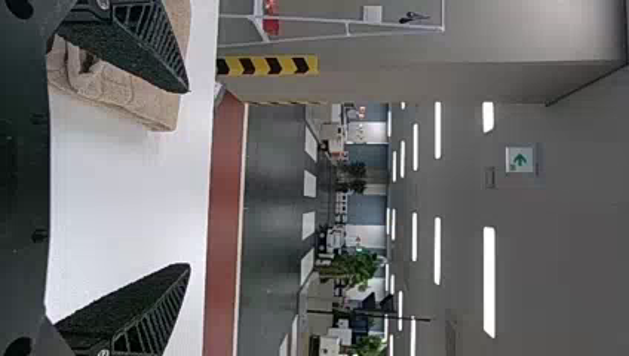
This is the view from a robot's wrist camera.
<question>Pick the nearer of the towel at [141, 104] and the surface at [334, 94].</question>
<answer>the towel at [141, 104]</answer>
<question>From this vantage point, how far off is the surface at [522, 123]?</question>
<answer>313 centimeters</answer>
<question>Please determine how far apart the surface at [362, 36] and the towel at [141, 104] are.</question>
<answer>193 centimeters</answer>
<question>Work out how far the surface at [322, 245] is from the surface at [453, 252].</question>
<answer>489 centimeters</answer>
